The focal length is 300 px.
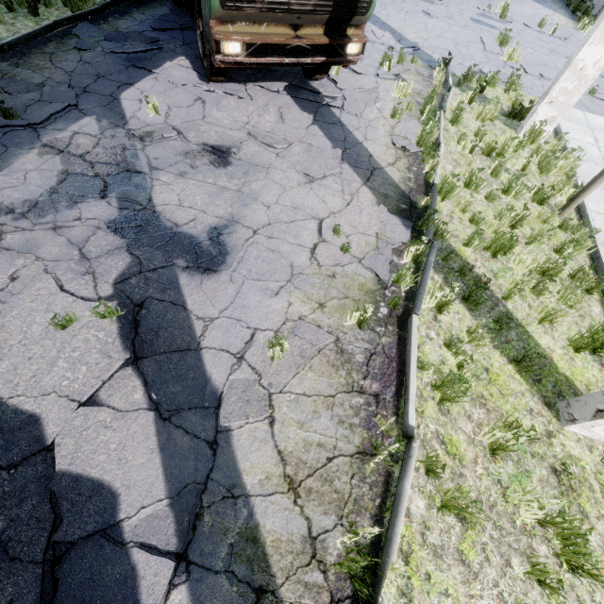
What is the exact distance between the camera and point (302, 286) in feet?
13.4

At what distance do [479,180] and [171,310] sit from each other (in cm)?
574

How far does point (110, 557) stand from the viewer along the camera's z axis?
2.40 meters

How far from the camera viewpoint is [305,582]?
2506 millimetres

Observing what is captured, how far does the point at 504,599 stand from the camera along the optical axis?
2623mm

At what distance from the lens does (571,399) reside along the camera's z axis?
353 cm

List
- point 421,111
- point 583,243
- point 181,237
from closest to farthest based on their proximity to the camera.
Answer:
point 181,237 → point 583,243 → point 421,111

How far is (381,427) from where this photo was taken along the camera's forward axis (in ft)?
10.5

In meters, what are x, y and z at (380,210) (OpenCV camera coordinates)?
(1.32, -1.52, 5.04)

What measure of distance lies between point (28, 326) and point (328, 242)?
148 inches

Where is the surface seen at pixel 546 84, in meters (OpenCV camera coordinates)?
(7.60, -6.75, 9.38)

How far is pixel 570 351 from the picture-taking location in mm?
4117

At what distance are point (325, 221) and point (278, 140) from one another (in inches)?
90.3

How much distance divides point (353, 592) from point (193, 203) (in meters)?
4.93

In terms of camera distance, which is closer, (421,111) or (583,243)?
(583,243)

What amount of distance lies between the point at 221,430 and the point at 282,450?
2.11 feet

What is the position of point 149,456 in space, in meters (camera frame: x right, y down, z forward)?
(-1.42, 1.44, 2.82)

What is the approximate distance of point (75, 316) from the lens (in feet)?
10.8

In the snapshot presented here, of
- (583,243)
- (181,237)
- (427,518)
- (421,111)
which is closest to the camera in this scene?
(427,518)

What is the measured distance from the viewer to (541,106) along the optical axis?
673 centimetres

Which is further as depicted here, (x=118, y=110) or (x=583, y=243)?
(x=118, y=110)

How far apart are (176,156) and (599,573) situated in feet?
24.3
